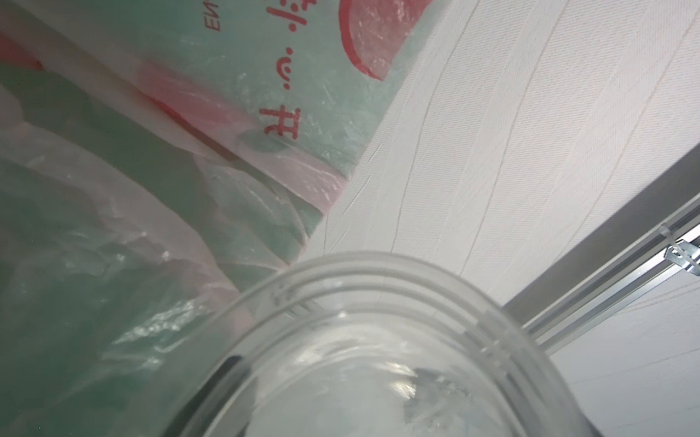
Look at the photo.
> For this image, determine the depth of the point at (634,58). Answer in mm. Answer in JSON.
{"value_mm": 330}
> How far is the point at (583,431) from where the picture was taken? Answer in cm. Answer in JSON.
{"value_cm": 7.6}
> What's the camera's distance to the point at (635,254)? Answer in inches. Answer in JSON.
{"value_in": 15.2}
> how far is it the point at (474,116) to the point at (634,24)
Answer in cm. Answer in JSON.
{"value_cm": 17.1}
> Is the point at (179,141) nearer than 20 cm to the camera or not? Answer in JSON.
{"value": true}
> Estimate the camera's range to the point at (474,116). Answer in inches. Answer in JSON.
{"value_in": 16.6}
